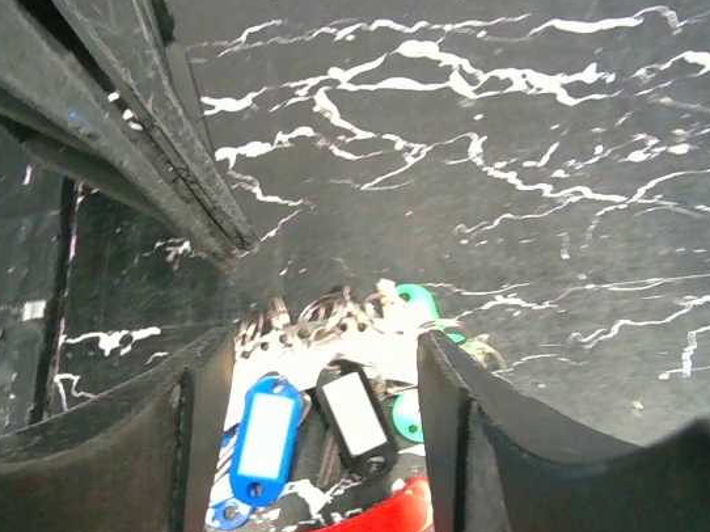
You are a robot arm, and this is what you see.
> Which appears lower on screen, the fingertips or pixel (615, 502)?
pixel (615, 502)
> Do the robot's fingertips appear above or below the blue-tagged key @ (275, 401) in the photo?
above
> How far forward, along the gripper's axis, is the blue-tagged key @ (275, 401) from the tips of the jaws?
around 2.0 centimetres
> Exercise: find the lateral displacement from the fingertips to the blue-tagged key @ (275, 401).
left 2.1 centimetres
